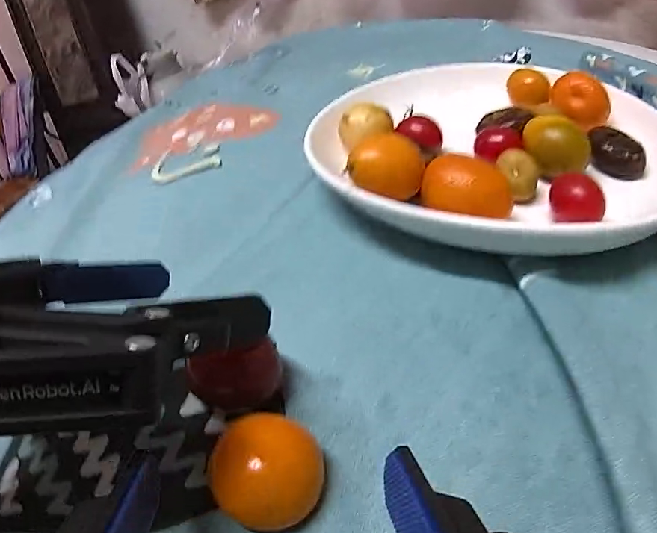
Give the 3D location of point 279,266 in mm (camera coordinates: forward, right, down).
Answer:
(246, -26, 0)

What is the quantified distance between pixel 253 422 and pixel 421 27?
652 millimetres

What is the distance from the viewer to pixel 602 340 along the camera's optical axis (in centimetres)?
16.1

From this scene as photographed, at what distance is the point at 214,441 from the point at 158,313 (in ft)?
0.238

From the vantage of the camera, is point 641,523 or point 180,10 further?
point 180,10

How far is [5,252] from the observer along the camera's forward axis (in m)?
0.350

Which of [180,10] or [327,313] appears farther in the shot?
[180,10]

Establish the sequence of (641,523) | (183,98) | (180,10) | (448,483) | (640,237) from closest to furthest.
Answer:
(641,523), (448,483), (640,237), (183,98), (180,10)

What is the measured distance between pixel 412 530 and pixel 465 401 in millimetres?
78

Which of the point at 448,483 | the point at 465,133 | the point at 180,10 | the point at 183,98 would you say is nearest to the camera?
the point at 448,483

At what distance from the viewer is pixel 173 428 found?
17.4 centimetres

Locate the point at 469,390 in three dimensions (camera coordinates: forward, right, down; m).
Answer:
(0.162, 0.054, 0.045)

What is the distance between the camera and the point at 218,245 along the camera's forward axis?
0.275 metres

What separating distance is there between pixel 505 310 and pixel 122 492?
165mm

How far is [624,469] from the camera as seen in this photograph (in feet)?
0.367

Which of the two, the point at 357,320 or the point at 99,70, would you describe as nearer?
the point at 357,320

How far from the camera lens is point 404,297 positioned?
20.8cm

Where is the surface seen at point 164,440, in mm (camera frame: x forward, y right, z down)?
(169, -67, 71)

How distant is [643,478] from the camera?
107 millimetres

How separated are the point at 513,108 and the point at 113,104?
1543 mm

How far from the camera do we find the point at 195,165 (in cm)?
35.5

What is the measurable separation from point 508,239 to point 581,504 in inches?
4.27

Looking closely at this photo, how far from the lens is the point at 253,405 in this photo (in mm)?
166
